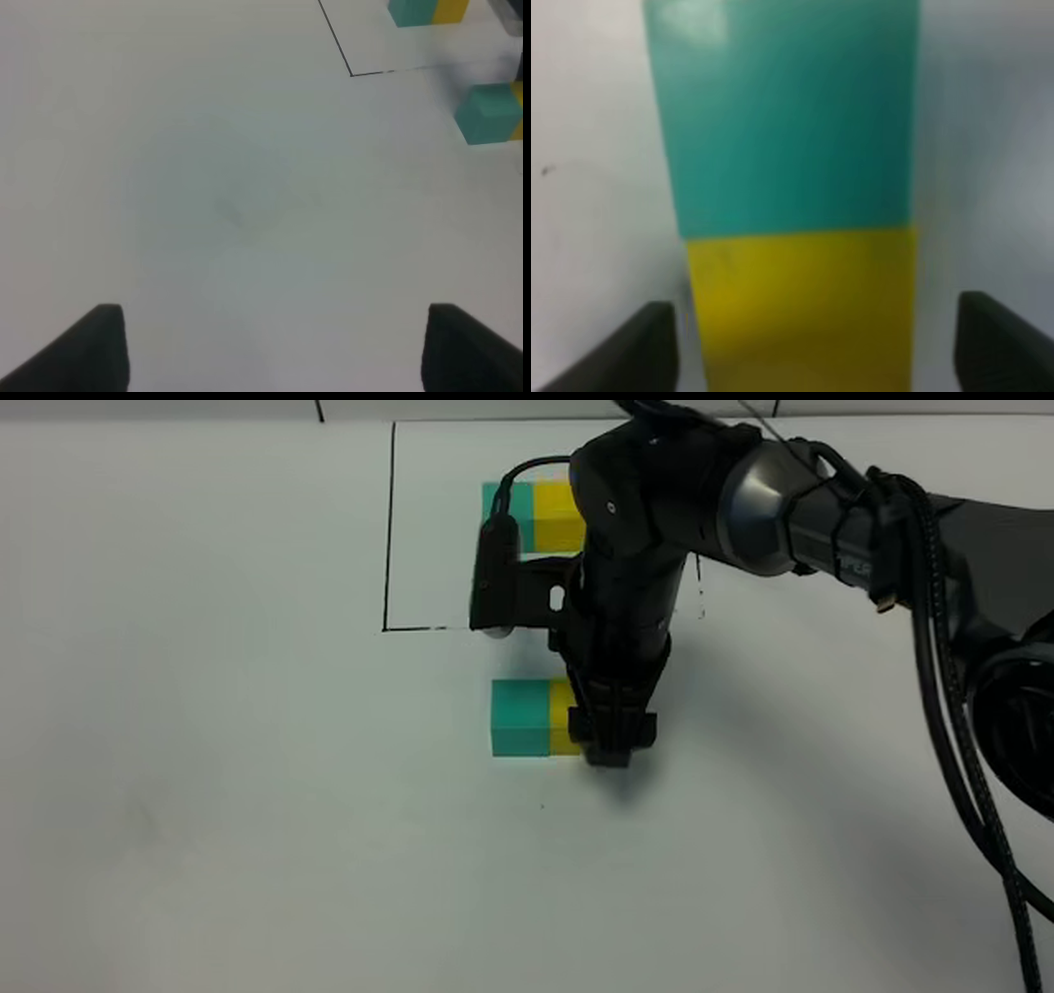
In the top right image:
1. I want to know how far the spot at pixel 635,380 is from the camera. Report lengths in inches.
3.7 in.
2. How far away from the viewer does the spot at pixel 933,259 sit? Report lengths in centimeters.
13.1 cm.
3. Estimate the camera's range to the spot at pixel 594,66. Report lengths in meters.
0.111 m.
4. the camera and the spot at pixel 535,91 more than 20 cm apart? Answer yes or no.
No.
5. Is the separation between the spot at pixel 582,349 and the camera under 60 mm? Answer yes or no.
No.
